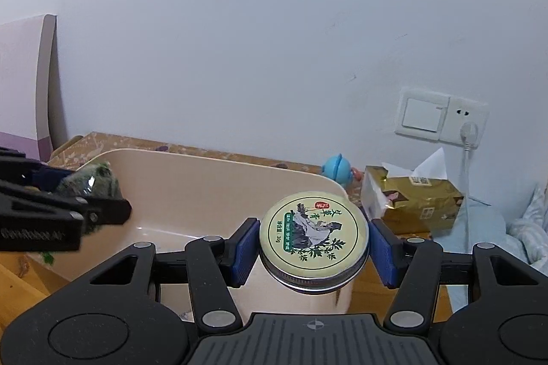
Q: To pick up the painted lid, how wide is it across?
1: 1.1 centimeters
2: 2.2 centimeters
3: 4.4 centimeters
A: 3
Q: What's the z-distance of the wall socket from the camera?
1: 53.8 centimeters
2: 113.9 centimeters
A: 1
Q: What's the depth to the painted lid?
1: 13.0 centimeters
2: 22.2 centimeters
A: 1
Q: Which one is less deep in the scene, the blue toy or the tissue box?
1: the blue toy
2: the tissue box
A: 2
